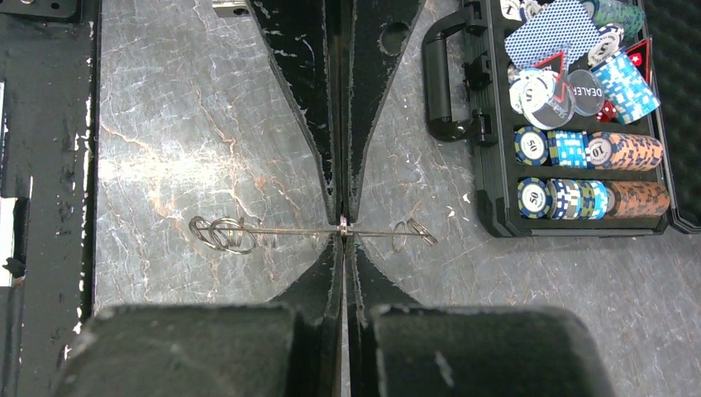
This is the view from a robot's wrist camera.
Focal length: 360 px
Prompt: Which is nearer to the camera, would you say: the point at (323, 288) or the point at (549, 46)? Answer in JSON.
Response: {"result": "point at (323, 288)"}

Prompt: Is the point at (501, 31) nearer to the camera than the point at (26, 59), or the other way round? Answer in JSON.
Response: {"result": "point at (26, 59)"}

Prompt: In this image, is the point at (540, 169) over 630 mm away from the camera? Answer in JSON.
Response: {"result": false}

